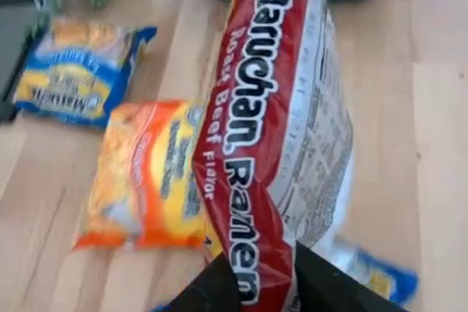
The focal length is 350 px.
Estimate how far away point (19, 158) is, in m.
0.355
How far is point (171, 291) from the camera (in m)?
0.266
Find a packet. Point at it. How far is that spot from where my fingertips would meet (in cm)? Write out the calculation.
Where the fingertips would meet: at (258, 254), depth ≈ 10.9 cm
Packet: at (82, 60), depth ≈ 34.7 cm
Forward = object depth - fingertip depth = 34.7 - 10.9 = 23.8 cm
Right of the fingertips ≈ -15.2 cm
Down from the fingertips ≈ -15.2 cm
Straight-line distance = √(forward² + right² + down²) = √(23.8² + (-15.2)² + (-15.2)²) = 32.1 cm
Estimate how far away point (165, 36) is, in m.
0.377
